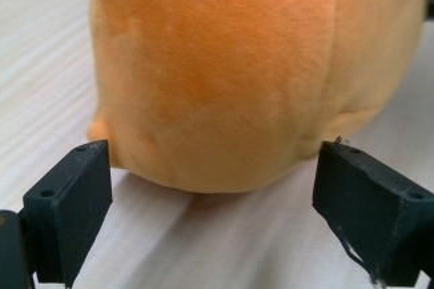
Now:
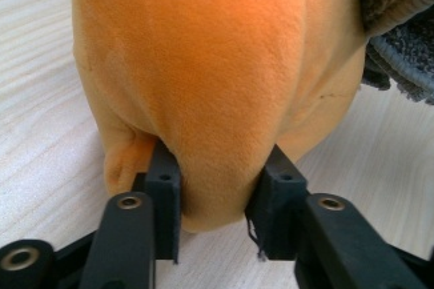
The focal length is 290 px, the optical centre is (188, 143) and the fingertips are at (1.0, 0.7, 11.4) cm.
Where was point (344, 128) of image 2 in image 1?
[415, 78]
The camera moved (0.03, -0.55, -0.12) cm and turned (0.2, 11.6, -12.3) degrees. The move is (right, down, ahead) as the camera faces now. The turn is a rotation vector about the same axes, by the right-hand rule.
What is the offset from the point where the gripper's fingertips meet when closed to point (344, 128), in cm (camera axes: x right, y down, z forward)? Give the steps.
Same point in image 1: (415, 78)
Lens distortion: small
With the camera's turn undone = (415, 78) rotated by (-0.2, -11.6, 12.3) degrees = (340, 125)
Parallax in x = 340 - 344 = -4 px, too small to triangulate
Depth by eye ~ 22.0 cm
Right of the camera = (x - centre x) * depth / focal length = (344 - 188) * 22.0 / 290 = 11.8 cm
Down from the camera = (y - centre y) * depth / focal length = (128 - 143) * 22.0 / 290 = -1.1 cm
From the fingertips = (right, down, depth) - fingertips = (11.8, -1.1, 22.0) - (1.0, 0.7, 11.4) = (10.8, -1.8, 10.6) cm
Between the fingers? no
